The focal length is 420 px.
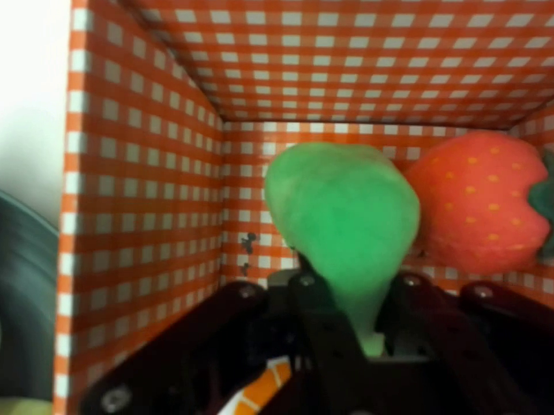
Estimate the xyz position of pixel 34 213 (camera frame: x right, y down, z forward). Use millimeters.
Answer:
(-101, 3, 172)

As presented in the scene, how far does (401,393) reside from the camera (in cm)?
8.7

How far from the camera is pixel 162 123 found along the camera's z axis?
0.14 meters

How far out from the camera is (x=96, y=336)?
0.385ft

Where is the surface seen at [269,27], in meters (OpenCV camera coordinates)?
(-0.002, -0.053, 0.125)

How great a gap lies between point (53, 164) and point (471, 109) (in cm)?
19.6

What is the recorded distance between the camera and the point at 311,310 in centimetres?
10.6

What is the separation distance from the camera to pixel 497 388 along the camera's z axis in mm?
78

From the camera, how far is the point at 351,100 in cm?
17.1

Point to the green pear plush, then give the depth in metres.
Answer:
(345,201), 0.132 metres

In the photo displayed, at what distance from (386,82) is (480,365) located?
103 mm

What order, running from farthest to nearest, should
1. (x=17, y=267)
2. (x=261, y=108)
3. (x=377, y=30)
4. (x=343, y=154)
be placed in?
(x=17, y=267) > (x=261, y=108) > (x=343, y=154) > (x=377, y=30)

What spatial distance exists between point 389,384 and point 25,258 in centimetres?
18.6

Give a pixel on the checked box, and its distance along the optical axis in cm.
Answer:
[138, 231], 13.3 cm

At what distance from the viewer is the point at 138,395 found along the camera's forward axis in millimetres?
82

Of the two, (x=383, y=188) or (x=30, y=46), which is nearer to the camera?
(x=383, y=188)

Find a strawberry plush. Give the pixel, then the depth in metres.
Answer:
[483,207], 0.147 metres

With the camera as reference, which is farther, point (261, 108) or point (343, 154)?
point (261, 108)

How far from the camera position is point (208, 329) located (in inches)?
4.02

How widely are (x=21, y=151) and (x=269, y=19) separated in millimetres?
158
